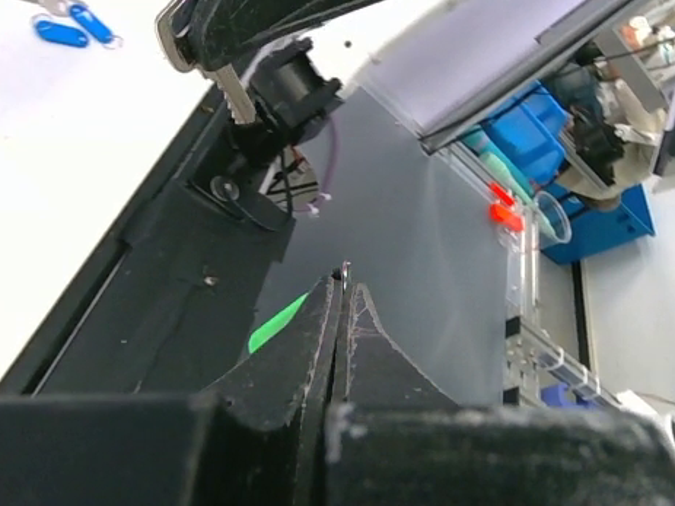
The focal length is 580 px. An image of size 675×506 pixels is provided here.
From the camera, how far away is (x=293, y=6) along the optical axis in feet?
0.572

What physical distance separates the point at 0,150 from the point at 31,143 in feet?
0.083

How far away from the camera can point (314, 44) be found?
0.530 m

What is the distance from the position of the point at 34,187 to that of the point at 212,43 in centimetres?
38.3

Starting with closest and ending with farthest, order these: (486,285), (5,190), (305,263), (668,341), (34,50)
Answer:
(5,190)
(34,50)
(305,263)
(486,285)
(668,341)

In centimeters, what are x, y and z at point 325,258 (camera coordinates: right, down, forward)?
(-1.3, 0.6, 66.2)

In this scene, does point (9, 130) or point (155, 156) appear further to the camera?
point (155, 156)

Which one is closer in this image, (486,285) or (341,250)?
(341,250)

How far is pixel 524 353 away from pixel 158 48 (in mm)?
630

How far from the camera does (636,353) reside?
7.676ft

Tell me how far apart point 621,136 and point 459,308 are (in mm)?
902

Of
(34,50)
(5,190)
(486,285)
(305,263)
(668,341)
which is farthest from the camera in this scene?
(668,341)

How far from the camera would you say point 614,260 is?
2705 millimetres

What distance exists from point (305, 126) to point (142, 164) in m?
0.160

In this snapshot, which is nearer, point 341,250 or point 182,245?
point 182,245

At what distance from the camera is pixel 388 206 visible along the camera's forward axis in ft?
2.561

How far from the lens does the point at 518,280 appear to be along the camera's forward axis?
3.015 feet

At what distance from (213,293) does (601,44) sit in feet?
2.038

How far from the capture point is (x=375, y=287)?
2.287 ft

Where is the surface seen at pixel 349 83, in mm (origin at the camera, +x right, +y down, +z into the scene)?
(11, -159, 532)

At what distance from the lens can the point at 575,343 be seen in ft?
8.500

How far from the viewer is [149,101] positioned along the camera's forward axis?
0.585 meters

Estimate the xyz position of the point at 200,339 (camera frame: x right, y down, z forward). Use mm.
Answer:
(-121, 76, 517)
